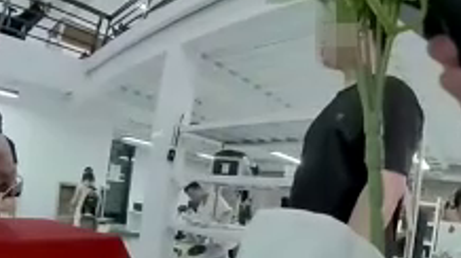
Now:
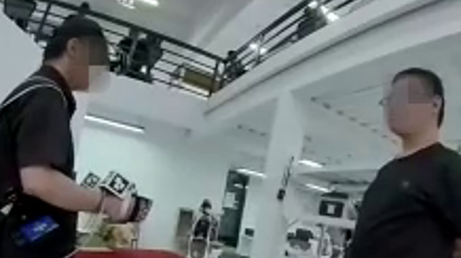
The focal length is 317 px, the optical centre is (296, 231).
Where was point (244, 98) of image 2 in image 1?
[129, 54]
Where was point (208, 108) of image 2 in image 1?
[89, 68]
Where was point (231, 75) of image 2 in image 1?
[115, 31]
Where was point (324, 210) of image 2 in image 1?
[218, 169]
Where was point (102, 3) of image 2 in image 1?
out of view
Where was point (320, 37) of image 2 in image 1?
out of view
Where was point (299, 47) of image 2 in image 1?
out of view
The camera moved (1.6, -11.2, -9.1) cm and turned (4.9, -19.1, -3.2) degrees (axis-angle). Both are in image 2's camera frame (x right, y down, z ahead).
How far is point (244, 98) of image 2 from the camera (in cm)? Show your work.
Match in image 1: (129, 54)
Lens distortion: too large to triangulate
Depth ~ 376.6 cm
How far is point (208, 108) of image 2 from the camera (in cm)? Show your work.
Match in image 1: (89, 68)
Lens distortion: too large to triangulate
Depth ~ 472.6 cm
